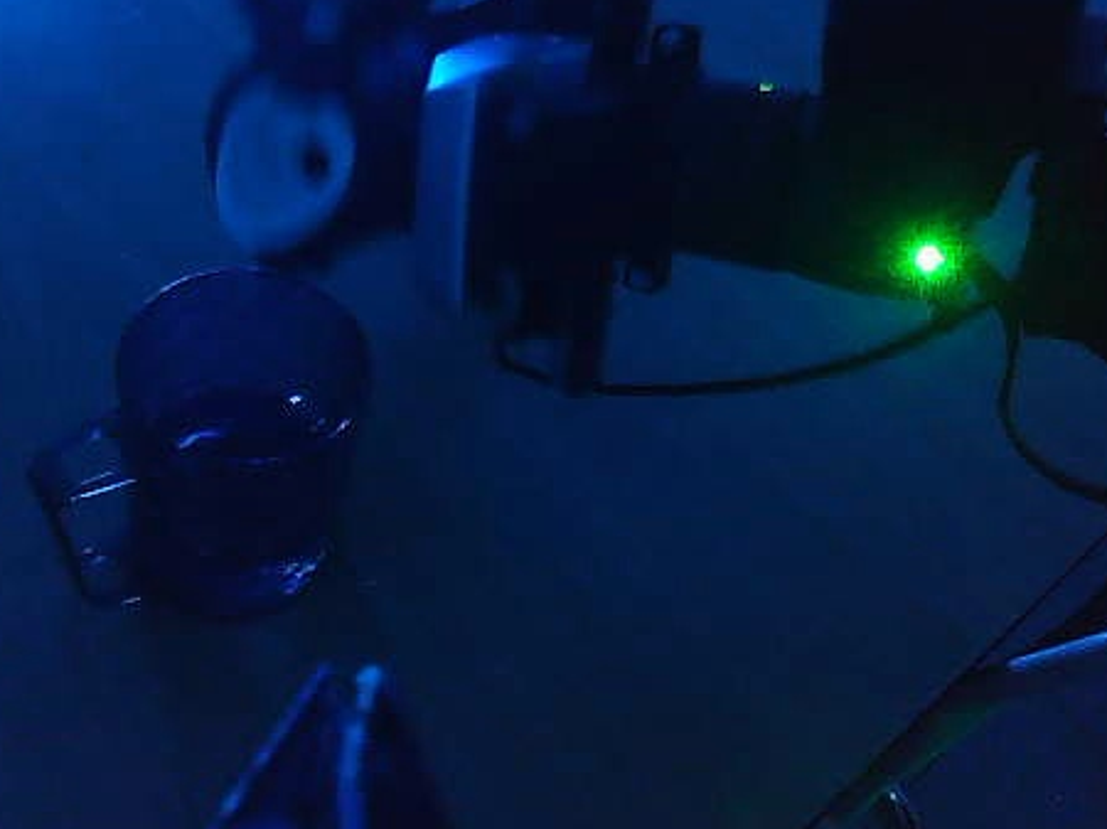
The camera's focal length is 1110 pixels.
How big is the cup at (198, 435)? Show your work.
Actual span: about 12.1 cm
Opposite edges: (156, 599), (241, 268)
Apparent span = sqrt((241 - 156)^2 + (599 - 268)^2) = 342 px
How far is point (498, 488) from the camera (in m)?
0.444
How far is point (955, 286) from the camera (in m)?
0.322
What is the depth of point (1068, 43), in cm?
29.8
